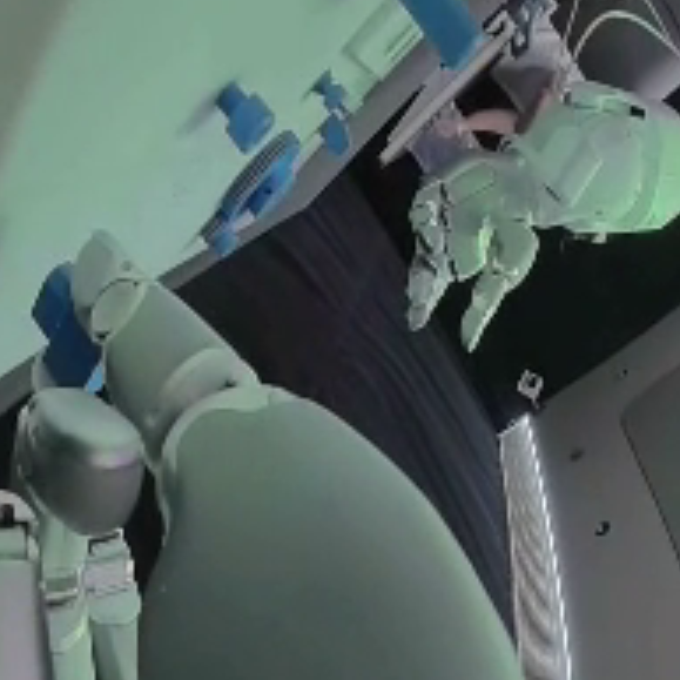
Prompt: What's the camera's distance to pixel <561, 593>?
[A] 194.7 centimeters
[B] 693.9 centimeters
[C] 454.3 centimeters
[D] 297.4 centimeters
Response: [A] 194.7 centimeters

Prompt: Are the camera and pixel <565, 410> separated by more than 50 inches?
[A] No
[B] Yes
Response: [B] Yes

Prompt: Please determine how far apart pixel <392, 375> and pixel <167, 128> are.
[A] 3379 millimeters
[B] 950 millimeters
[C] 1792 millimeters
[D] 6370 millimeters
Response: [C] 1792 millimeters

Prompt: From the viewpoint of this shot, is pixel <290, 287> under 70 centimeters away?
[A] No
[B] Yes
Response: [A] No

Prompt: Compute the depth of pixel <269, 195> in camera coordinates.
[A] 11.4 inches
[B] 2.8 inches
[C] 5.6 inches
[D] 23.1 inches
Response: [A] 11.4 inches

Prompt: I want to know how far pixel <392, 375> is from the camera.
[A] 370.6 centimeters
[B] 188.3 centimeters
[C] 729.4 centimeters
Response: [B] 188.3 centimeters

